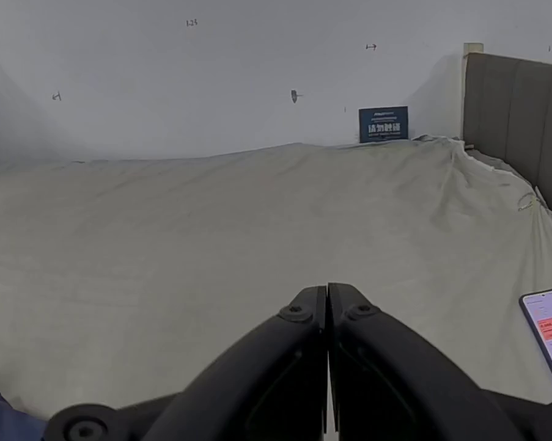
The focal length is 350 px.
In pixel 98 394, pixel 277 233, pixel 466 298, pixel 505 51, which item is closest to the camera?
pixel 98 394

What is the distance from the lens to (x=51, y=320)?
503 mm

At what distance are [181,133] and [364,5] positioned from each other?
0.786 m

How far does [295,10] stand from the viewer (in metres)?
0.975

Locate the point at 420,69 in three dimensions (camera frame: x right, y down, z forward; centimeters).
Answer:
(49.0, -50.2, 102.7)

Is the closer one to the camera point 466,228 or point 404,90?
point 466,228

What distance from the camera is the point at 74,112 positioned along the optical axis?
1226mm

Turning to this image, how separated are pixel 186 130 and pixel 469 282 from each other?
3.444 ft

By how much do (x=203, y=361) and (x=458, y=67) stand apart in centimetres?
115.9

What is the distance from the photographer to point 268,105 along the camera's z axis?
1144 mm

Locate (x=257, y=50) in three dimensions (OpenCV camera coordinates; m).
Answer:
(-0.076, -0.554, 1.053)

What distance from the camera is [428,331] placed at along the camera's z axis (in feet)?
1.386

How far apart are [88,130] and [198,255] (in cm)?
95.0

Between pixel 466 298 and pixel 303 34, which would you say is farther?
pixel 303 34

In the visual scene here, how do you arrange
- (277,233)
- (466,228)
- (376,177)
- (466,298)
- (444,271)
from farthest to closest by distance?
(376,177) → (277,233) → (466,228) → (444,271) → (466,298)

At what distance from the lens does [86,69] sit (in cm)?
113.5

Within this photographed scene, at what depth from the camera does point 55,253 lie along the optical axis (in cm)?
66.6

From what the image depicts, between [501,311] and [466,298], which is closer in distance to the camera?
[501,311]

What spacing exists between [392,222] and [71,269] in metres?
0.637

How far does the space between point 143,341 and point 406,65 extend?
1.087m

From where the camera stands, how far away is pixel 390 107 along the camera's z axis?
110.4cm

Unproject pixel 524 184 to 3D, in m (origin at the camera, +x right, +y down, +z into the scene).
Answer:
(0.517, -0.051, 0.603)

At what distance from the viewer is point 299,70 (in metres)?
1.074
